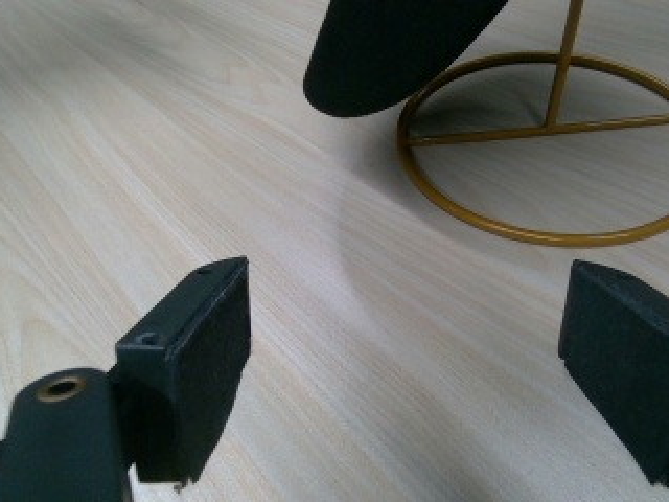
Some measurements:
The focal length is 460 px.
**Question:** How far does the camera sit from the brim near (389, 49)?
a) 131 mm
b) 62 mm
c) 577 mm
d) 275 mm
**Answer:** a)

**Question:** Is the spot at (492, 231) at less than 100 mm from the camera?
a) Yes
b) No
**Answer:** b)

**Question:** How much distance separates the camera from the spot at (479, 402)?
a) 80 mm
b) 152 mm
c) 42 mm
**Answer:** b)

